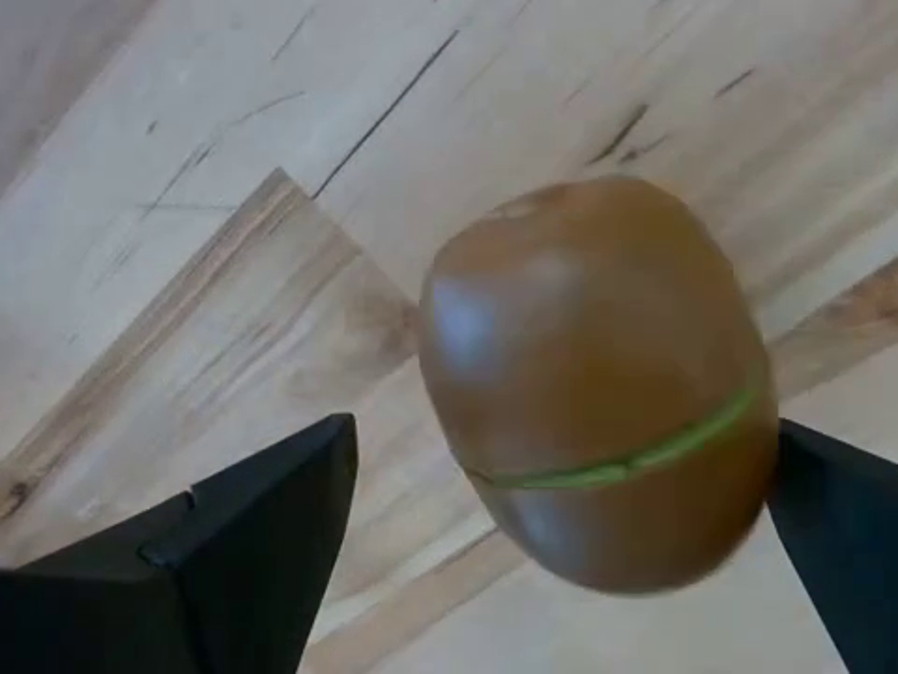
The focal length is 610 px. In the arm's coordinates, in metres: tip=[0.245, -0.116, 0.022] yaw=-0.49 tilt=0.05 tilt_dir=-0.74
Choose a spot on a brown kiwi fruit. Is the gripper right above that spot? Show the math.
Brown kiwi fruit: at (597, 382)
Where the gripper would land: (553, 448)
Error right in the image: about 0.003 m
Error up in the image: about 0.022 m
Image right, in the arm's axes = (cos(yaw), sin(yaw)) = (cos(-0.49), sin(-0.49)) = (0.882, -0.471)
Image up, in the arm's axes = (-sin(yaw), cos(yaw)) = (0.471, 0.882)
Move = error right * image right + error up * image up = 0.003 * (0.882, -0.471) + 0.022 * (0.471, 0.882) = (0.013, 0.018) m
Goal = tip + move = (0.245, -0.116) + (0.013, 0.018) = (0.258, -0.098) m
Distance to move = sqrt(0.013^2 + 0.018^2) = 0.022 m
Lined up (within 0.02 m)? 0.022 >= 0.02, so no
